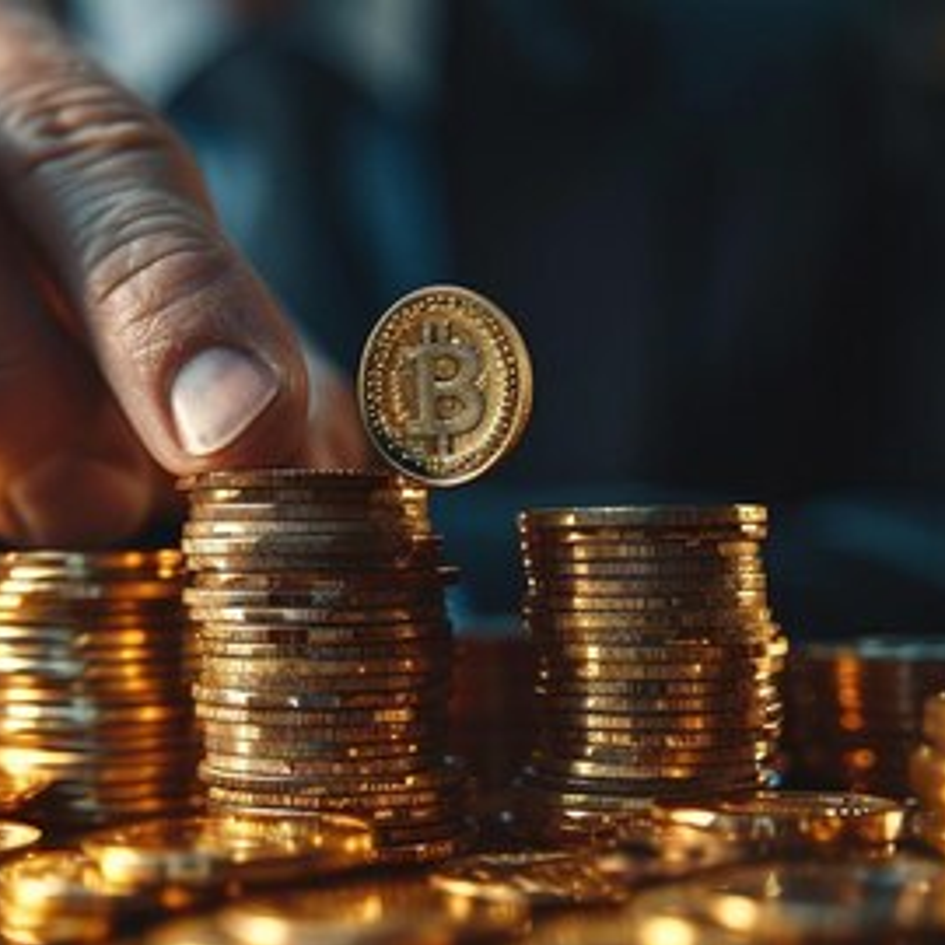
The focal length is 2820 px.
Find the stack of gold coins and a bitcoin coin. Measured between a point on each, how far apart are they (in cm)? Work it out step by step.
Stack of gold coins: pixel (323, 652), depth: about 30.0 cm
Bitcoin coin: pixel (446, 386), depth: about 31.8 cm
Gap across the image: about 3.3 cm
Depth gap = 31.8 - 30.0 = 1.8 cm
Straight-line distance = sqrt(gap across the image^2 + depth gap^2) = sqrt(3.3^2 + 1.8^2) = 3.8 cm
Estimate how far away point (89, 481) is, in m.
0.352
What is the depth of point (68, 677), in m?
0.328
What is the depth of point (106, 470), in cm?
35.5
